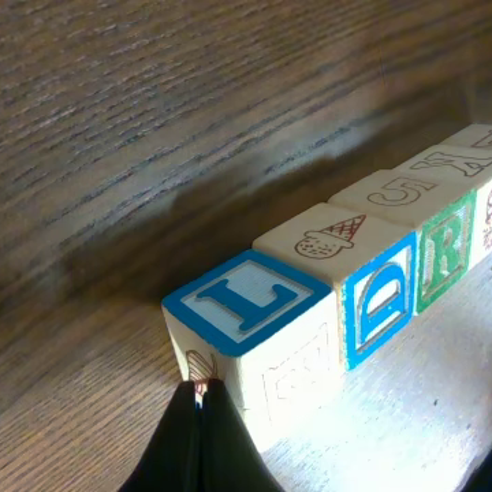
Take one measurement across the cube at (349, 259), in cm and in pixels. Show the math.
Real span ~ 4.1 cm
Opposite edges: (309, 209), (403, 327)
Span in pixels = sqrt((403 - 309)**2 + (327 - 209)**2) = 151 px
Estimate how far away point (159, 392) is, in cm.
11.8
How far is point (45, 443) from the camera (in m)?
0.10
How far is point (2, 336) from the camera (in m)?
0.09
